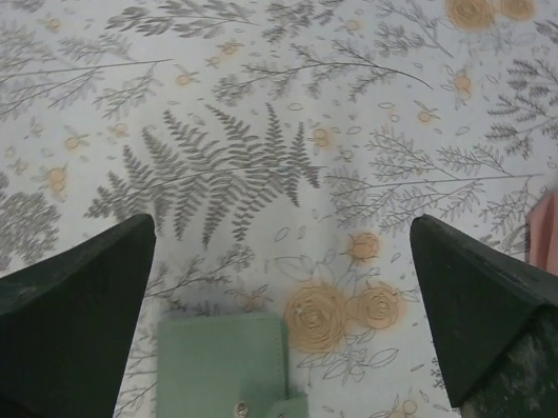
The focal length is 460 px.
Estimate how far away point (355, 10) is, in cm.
35.4
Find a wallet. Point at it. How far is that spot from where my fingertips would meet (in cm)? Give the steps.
Where the fingertips would meet: at (281, 226), depth ≈ 14.9 cm
Wallet: at (223, 367), depth ≈ 26.3 cm
Ahead = object depth − fingertip depth = 26.3 − 14.9 = 11.4 cm
Right of the fingertips ≈ -3.4 cm
Down from the fingertips ≈ 9.6 cm
Total distance = √(ahead² + right² + down²) = √(11.4² + (-3.4)² + 9.6²) = 15.3 cm
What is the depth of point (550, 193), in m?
0.319
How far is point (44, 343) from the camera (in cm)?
8.4
